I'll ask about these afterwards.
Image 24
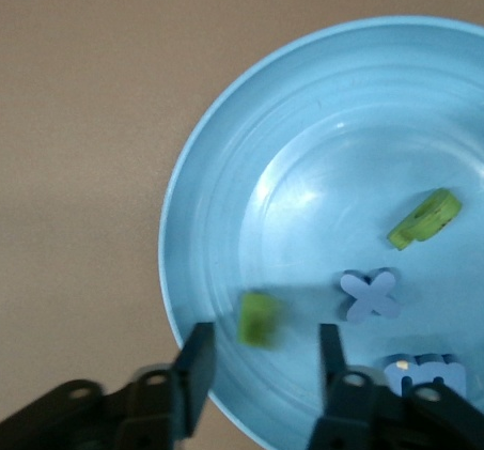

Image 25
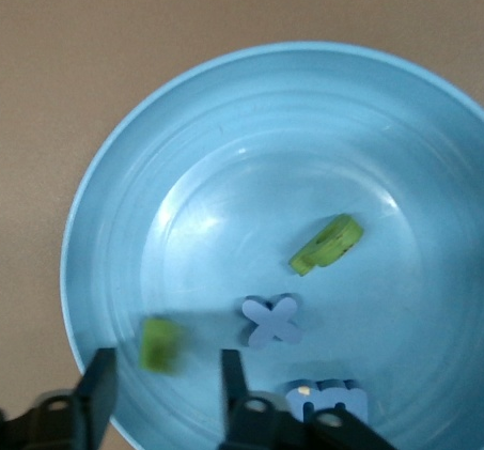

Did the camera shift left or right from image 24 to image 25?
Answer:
right
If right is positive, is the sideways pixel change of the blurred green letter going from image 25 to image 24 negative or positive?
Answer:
positive
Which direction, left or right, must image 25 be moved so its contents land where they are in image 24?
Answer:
right
